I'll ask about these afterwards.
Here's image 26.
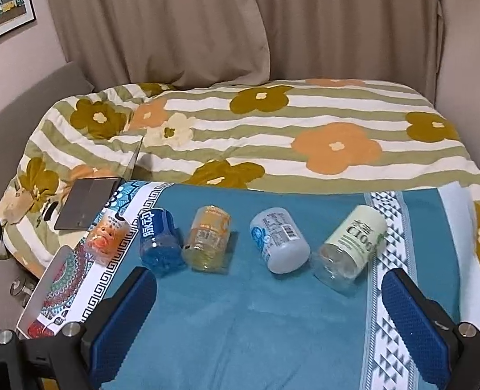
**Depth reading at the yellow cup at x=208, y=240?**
37.0cm

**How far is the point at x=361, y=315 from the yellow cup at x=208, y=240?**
22.6cm

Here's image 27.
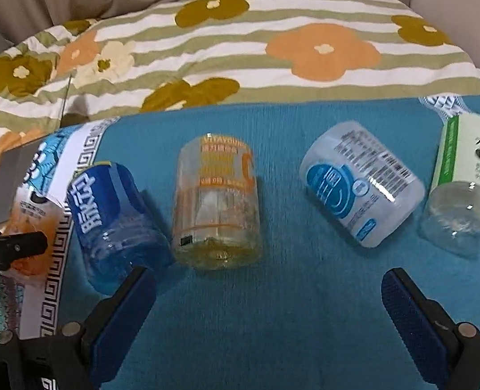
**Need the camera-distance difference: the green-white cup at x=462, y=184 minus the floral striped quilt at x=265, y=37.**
-52.6cm

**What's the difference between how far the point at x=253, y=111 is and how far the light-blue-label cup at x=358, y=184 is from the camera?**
12.4cm

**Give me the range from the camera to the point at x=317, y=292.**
18.0cm

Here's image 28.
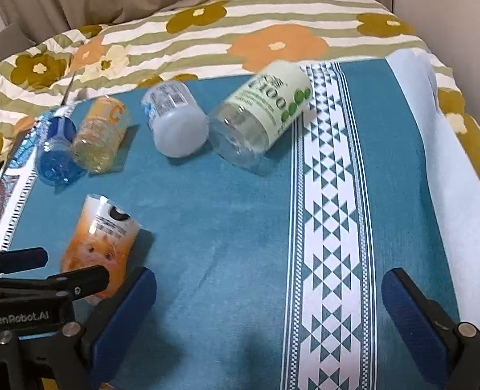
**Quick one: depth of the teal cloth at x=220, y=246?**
23.4cm

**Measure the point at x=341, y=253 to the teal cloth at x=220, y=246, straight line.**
10.2cm

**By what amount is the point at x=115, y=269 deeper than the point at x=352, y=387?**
5.7cm

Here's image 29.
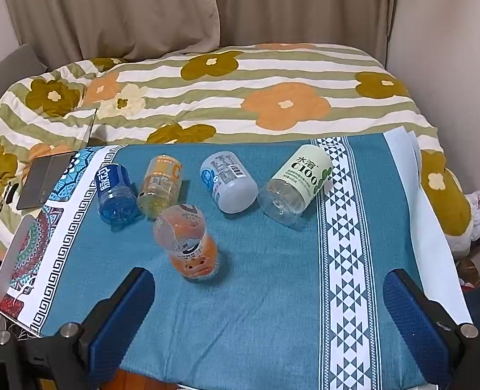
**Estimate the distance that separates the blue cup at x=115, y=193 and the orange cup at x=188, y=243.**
16.9cm

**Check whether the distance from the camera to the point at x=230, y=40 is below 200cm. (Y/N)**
Y

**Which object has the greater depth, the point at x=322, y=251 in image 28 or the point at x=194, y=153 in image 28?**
the point at x=194, y=153 in image 28

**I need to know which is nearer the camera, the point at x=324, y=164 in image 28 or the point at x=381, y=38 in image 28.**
the point at x=324, y=164 in image 28

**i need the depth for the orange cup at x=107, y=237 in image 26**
42.2cm

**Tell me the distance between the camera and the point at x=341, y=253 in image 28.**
20.8cm

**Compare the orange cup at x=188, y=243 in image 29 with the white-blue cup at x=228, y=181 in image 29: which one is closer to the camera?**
the orange cup

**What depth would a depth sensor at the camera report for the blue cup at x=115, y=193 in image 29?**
37.6cm

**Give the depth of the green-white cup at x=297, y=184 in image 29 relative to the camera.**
34.2cm

